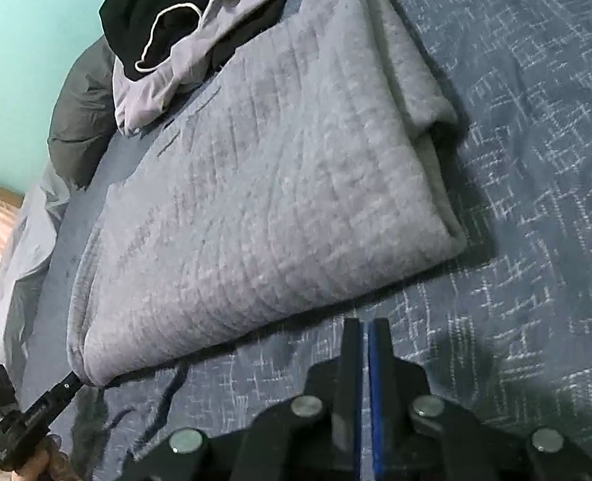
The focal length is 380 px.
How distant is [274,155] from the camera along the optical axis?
217 millimetres

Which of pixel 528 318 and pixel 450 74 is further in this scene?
pixel 450 74

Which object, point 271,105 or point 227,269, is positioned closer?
point 227,269

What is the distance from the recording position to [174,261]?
0.789ft

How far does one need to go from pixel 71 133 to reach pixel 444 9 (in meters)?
0.977

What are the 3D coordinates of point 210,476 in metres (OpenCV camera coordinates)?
(-0.020, 0.049, 0.068)

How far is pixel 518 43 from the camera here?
15.2cm

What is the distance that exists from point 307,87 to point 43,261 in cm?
118.0

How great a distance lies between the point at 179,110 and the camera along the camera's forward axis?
0.516m

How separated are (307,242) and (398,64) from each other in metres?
0.104

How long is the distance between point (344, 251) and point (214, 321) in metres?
0.091

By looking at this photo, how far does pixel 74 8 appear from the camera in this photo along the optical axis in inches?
36.19

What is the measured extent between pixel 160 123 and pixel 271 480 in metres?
0.594

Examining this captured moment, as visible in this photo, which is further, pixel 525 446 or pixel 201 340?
pixel 201 340

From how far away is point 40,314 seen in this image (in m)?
0.913

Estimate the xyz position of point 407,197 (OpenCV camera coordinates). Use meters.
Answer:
(0.039, -0.015, 0.132)

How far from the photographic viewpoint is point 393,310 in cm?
16.0

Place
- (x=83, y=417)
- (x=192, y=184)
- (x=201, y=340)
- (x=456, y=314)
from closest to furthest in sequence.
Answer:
(x=456, y=314), (x=201, y=340), (x=192, y=184), (x=83, y=417)

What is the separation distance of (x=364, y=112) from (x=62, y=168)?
1.047 meters

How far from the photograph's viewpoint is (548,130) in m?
0.129

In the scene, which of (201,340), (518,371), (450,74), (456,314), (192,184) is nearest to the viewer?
(518,371)

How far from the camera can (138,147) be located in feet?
2.010

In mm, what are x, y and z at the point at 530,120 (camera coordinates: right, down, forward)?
(99, -53, 137)
